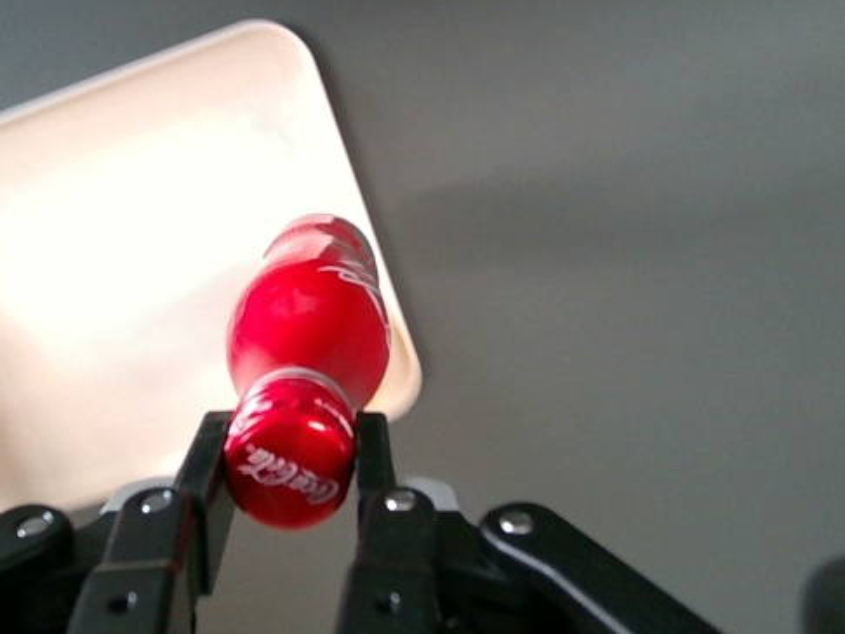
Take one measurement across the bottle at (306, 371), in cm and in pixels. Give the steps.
Physical size: about 4.2 cm
Opposite edges: (229, 369), (384, 374)
Size in pixels = sqrt((384 - 229)^2 + (374 - 369)^2) = 155 px
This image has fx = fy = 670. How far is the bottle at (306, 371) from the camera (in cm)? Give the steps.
Distance = focal length * physical size / size in pixels = 670 * 4.2 / 155 = 18.2 cm
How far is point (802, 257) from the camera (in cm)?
40.7
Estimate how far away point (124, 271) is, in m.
0.435
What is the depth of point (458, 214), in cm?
41.7
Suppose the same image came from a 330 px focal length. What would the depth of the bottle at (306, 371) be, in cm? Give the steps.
Distance = focal length * physical size / size in pixels = 330 * 4.2 / 155 = 8.9 cm
